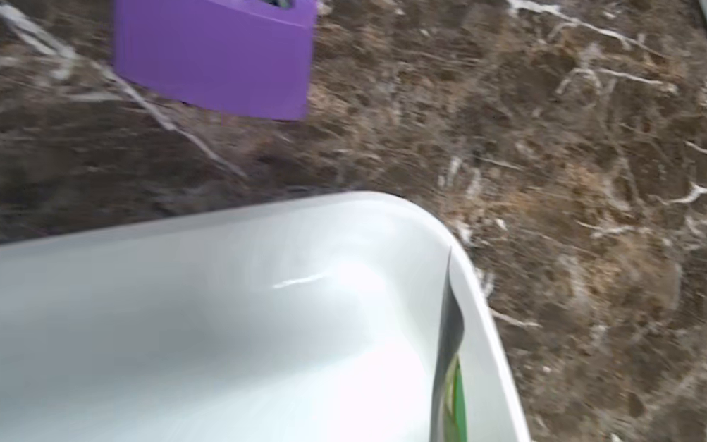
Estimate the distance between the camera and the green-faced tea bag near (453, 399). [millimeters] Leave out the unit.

88

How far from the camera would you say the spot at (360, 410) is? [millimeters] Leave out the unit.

238

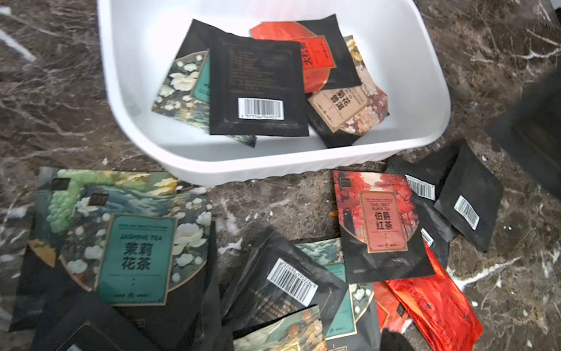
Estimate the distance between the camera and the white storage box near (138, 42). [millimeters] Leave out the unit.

222

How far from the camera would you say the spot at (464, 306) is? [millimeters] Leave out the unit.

222

